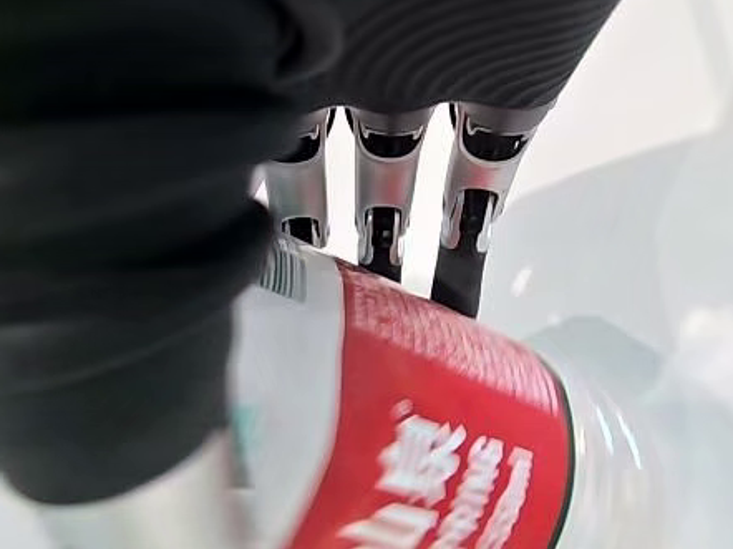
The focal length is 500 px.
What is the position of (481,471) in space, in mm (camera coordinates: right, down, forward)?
(22, 38, 97)

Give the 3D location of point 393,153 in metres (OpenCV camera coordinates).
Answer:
(0.006, -0.029, 0.119)

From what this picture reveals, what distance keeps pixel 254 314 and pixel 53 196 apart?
0.128ft

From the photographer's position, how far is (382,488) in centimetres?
8.8

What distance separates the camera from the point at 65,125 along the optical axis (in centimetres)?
4.2

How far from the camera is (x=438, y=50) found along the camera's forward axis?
6.9 cm

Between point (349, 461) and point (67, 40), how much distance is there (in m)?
0.072

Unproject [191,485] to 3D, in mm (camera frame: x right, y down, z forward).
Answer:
(-23, 28, 66)

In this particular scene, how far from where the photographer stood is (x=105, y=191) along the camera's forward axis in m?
0.045

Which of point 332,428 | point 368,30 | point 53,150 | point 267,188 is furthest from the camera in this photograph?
point 267,188

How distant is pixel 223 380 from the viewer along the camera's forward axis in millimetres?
66

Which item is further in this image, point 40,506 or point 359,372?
point 359,372

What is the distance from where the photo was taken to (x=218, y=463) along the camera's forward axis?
69 mm

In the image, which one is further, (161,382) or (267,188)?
(267,188)

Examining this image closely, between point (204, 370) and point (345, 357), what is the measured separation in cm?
3.1

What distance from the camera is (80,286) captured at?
48 mm

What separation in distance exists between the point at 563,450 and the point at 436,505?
33mm

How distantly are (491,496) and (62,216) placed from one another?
8.9 centimetres

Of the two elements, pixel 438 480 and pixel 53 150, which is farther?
pixel 438 480

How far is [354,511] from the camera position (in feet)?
0.284

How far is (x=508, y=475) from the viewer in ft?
0.328

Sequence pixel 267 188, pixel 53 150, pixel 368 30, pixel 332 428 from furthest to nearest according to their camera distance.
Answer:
pixel 267 188, pixel 332 428, pixel 368 30, pixel 53 150
